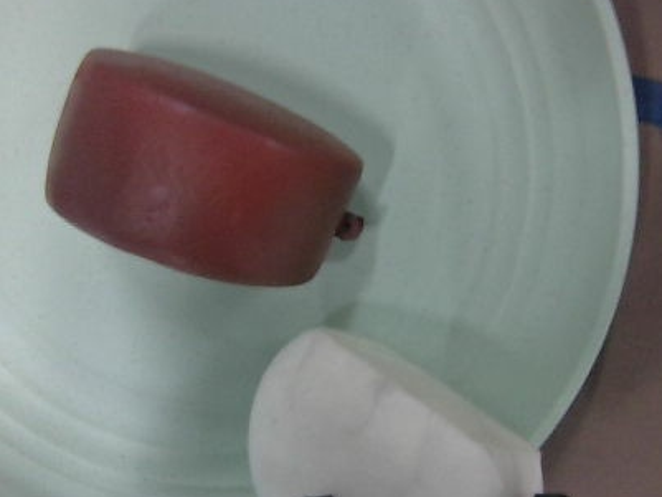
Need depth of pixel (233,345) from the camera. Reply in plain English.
About 0.194 m.

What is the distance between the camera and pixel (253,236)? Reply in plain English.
Depth: 0.148 m.

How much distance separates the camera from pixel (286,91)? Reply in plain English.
The depth is 0.178 m.

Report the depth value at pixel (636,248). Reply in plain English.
Pixel (636,248) sits about 0.180 m away.

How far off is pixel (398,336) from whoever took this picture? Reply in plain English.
The depth is 0.188 m.

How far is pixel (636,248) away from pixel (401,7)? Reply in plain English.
Just about 0.079 m.

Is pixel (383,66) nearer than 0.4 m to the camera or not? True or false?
True

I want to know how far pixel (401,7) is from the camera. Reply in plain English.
About 0.169 m from the camera.

